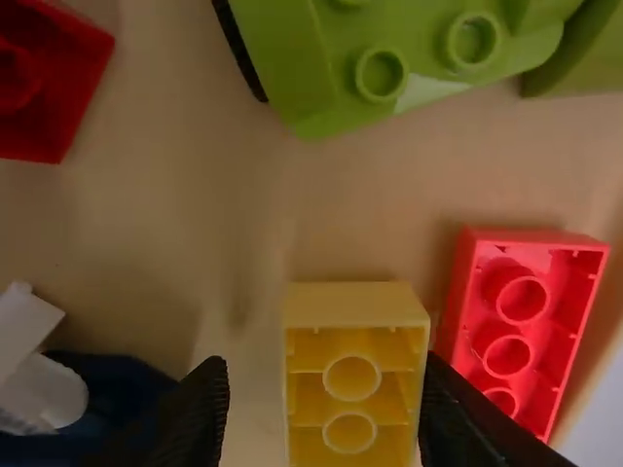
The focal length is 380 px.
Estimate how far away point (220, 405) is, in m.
0.087
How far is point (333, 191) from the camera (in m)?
0.096
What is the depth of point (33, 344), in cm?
9.5
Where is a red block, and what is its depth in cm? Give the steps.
Location: (524, 286)
Edges: (449, 301), (579, 343)
Apparent size = √((579 − 449)² + (343 − 301)²) = 137 px
True size ≈ 3.4 cm
Distance = focal length × true size / apparent size = 380 × 3.4 / 137 = 9.4 cm
